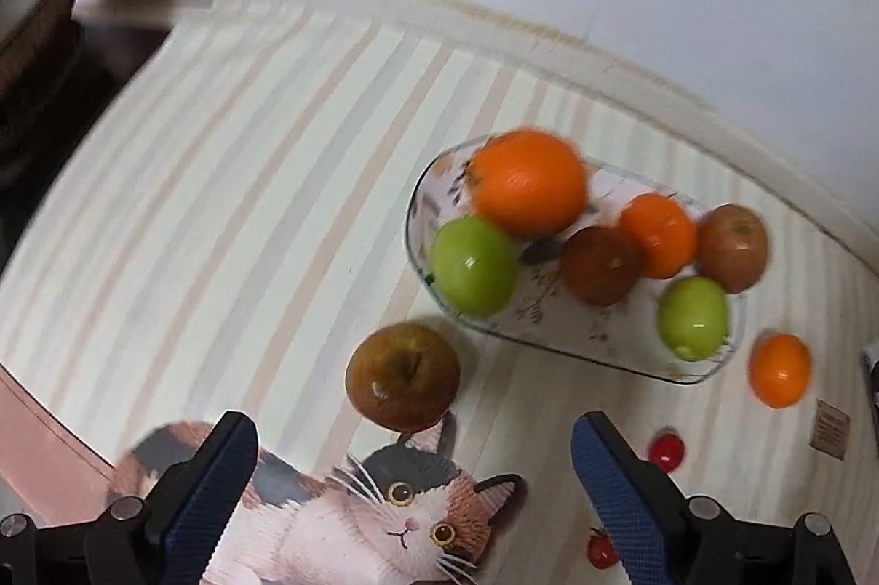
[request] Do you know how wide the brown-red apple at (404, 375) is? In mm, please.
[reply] Roughly 62 mm.
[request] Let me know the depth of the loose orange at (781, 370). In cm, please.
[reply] Roughly 25.9 cm.
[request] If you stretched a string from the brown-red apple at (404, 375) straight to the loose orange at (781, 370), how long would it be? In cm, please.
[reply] Roughly 29.7 cm.
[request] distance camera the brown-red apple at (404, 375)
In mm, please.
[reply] Roughly 239 mm.
